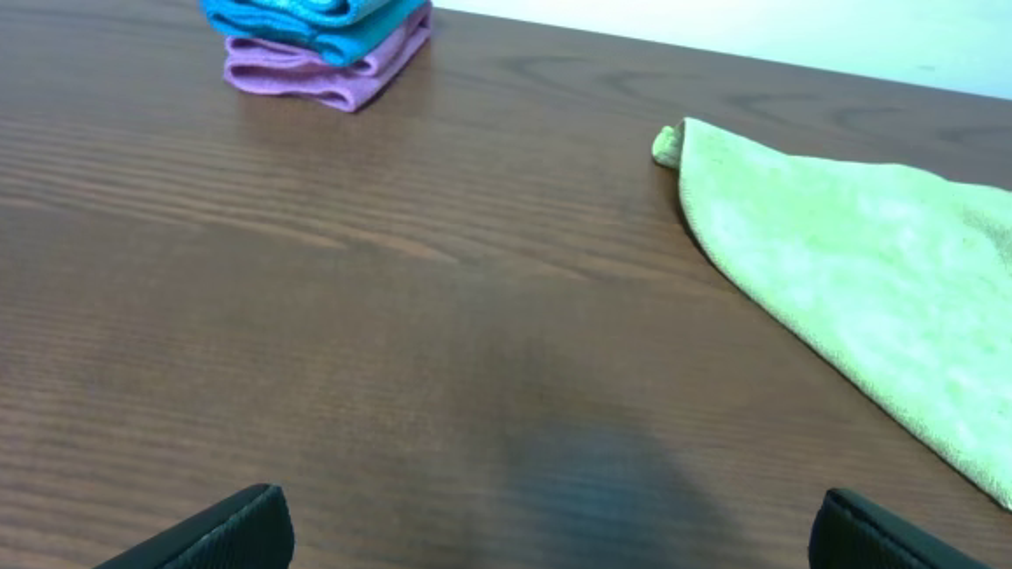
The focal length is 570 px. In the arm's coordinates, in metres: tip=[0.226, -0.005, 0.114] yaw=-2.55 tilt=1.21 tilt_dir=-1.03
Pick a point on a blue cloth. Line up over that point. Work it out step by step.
Blue cloth: pixel (342, 44)
Where the gripper would land: below the picture
Error right in the picture ≈ -0.125 m
Error up in the picture ≈ 0.345 m
Picture right, in the arm's axes = (cos(yaw), sin(yaw)) = (cos(-2.55), sin(-2.55)) = (-0.830, -0.558)
Picture up, in the arm's axes = (-sin(yaw), cos(yaw)) = (0.558, -0.830)
Move = error right × picture right + error up × picture up = -0.125 × (-0.830, -0.558) + 0.345 × (0.558, -0.830) = (0.296, -0.217) m
Goal = tip + move = (0.226, -0.005) + (0.296, -0.217) = (0.522, -0.222) m
Distance to move = √(0.296² + (-0.217)²) = 0.367 m
Already lined up (within 0.02 m)? 0.367 ≥ 0.02, so no
